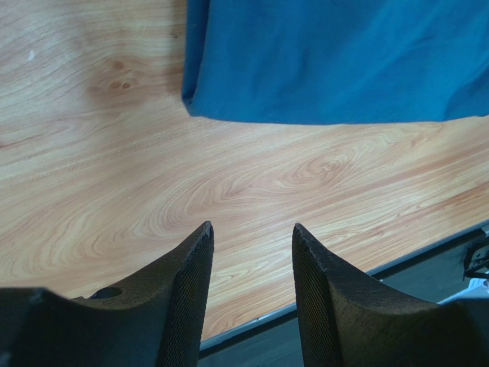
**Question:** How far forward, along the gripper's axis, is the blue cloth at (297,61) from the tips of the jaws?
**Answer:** approximately 9.4 centimeters

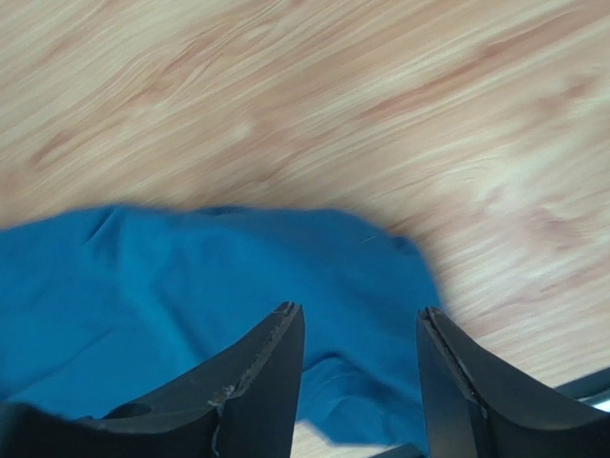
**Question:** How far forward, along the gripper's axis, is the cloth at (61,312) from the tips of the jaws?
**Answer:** approximately 16.9 centimeters

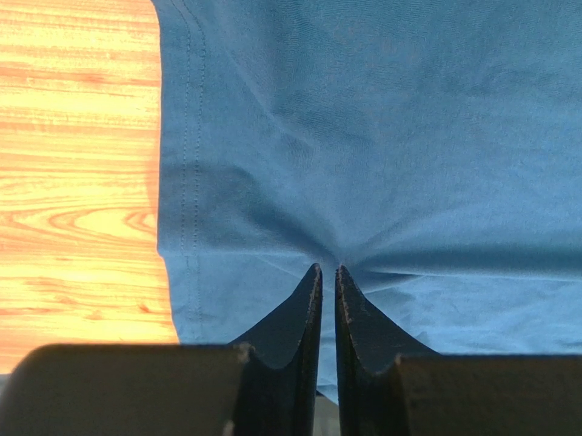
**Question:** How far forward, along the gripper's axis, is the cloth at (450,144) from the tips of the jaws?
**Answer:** approximately 8.0 centimeters

